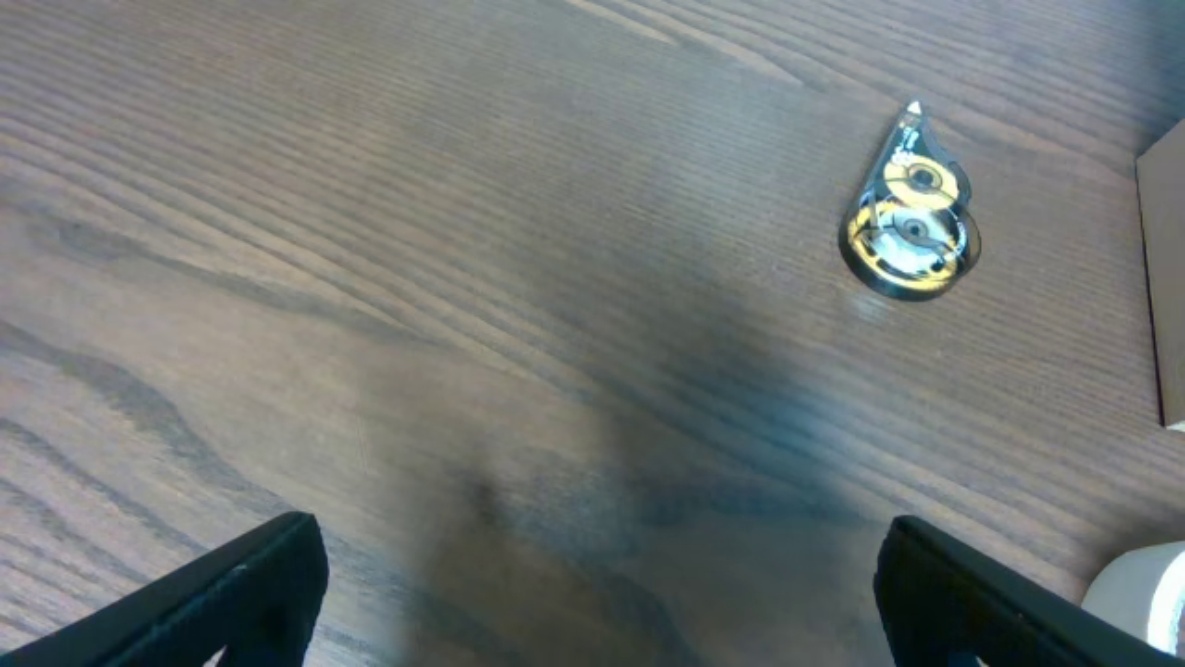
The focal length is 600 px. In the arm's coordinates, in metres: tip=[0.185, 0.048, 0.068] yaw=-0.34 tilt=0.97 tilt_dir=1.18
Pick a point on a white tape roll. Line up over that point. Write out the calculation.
White tape roll: at (1134, 599)
Going straight down, the gripper lands at: (572, 598)
Gap right in the image: about 0.145 m
Gap up in the image: about -0.001 m
Image right, in the arm's axes = (cos(yaw), sin(yaw)) = (cos(-0.34), sin(-0.34)) = (0.943, -0.333)
Image up, in the arm's axes = (-sin(yaw), cos(yaw)) = (0.333, 0.943)
Move = gap right * image right + gap up * image up = 0.145 * (0.943, -0.333) + (-0.001) * (0.333, 0.943) = (0.136, -0.049) m
New position = tip + move = (0.185, 0.048) + (0.136, -0.049) = (0.321, -0.001) m
Distance to move = sqrt(0.136^2 + (-0.049)^2) = 0.145 m
Already lined up (within 0.02 m)? 0.145 >= 0.02, so no
